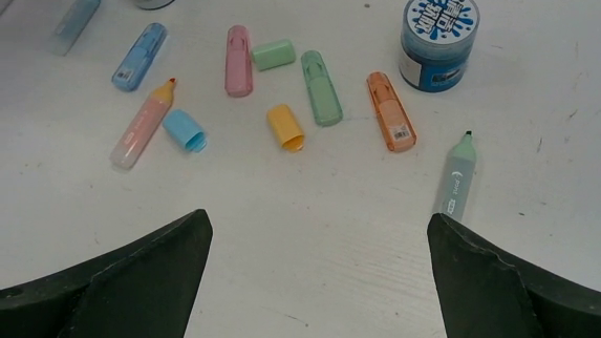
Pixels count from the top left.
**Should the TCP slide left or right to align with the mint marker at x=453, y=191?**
Right, judging by the image.

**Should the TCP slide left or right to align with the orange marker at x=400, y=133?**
Right, judging by the image.

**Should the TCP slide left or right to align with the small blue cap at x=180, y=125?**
Left, judging by the image.

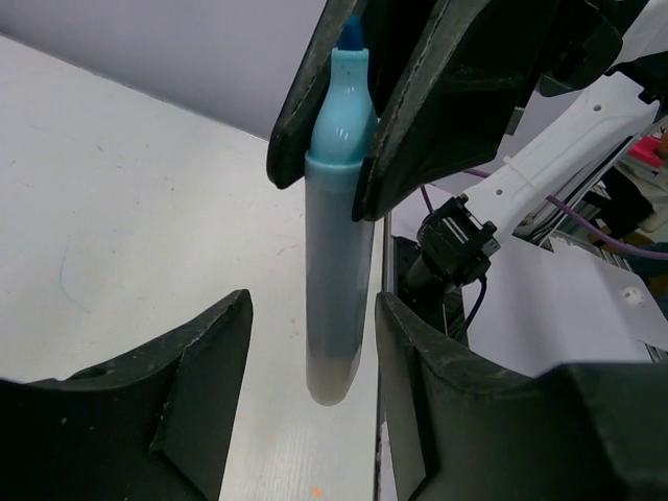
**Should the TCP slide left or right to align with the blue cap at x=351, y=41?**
Right, judging by the image.

